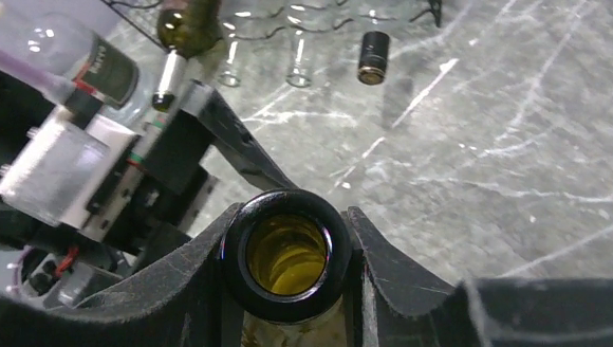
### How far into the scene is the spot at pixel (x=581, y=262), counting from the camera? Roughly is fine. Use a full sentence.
The distance between the lens and the spot at pixel (x=581, y=262) is 368 mm.

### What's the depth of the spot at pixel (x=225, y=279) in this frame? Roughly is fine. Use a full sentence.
The estimated depth of the spot at pixel (x=225, y=279) from the camera is 110 mm.

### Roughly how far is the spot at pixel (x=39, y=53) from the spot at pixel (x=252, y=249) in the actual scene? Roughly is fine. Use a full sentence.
The 3D distance between the spot at pixel (x=39, y=53) and the spot at pixel (x=252, y=249) comes to 539 mm.

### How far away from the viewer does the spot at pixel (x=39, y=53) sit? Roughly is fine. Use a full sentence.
The range from the camera to the spot at pixel (x=39, y=53) is 536 mm.

